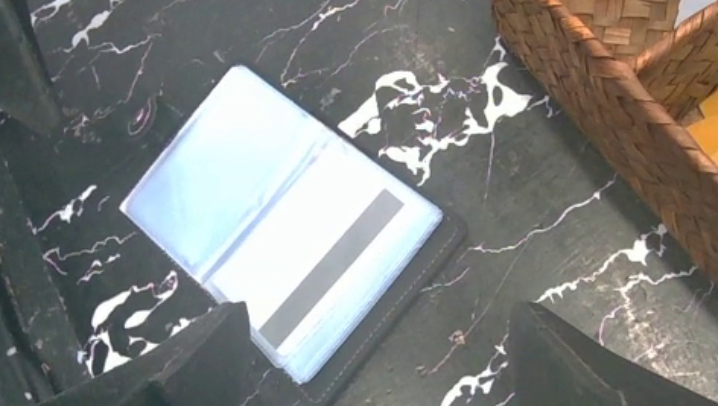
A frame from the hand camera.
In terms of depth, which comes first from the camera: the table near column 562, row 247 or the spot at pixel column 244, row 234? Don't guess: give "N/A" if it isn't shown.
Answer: The table near column 562, row 247 is closest.
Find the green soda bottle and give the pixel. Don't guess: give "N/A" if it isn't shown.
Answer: N/A
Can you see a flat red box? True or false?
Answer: False
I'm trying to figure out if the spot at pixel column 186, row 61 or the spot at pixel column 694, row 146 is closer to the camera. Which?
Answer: That would be the spot at pixel column 694, row 146.
